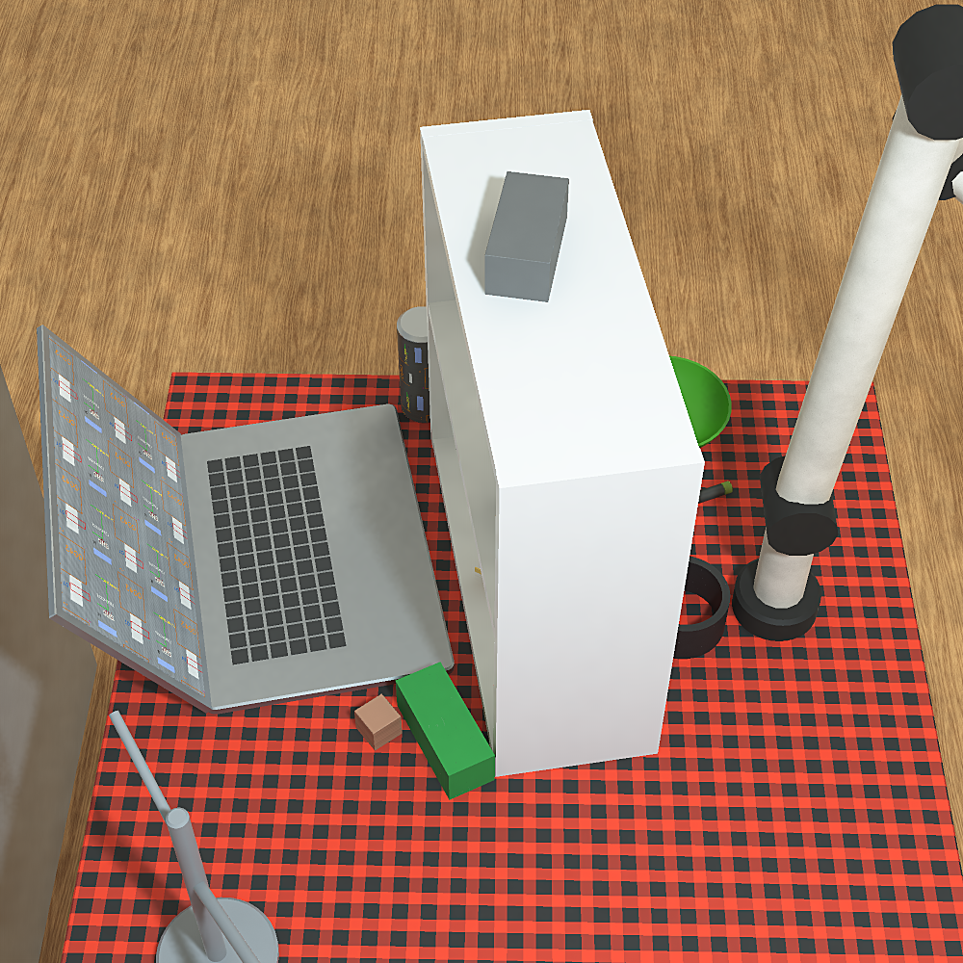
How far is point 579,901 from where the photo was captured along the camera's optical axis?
4.792 feet

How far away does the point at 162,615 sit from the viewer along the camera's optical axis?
5.157ft

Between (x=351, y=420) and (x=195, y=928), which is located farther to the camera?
(x=351, y=420)

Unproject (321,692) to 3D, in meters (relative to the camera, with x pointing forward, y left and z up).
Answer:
(1.588, 0.154, -0.203)

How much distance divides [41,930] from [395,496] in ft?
2.627

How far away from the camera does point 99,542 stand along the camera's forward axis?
1.533 m

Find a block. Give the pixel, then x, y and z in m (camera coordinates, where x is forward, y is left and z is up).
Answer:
[377,721], at (1.541, 0.096, -0.223)

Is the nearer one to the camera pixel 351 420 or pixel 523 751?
pixel 523 751

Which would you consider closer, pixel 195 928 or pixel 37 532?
pixel 195 928

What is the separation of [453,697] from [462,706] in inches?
0.51

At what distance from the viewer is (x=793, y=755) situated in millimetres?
1555

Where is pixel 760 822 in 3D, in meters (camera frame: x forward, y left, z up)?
(1.510, -0.254, -0.311)

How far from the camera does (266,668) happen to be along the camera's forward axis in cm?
160.2

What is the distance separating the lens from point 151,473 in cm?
169.0

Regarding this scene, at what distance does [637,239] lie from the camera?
9.609 feet

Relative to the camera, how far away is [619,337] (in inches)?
51.71

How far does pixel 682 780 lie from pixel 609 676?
6.53 inches

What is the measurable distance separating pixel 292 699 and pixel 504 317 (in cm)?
47.2
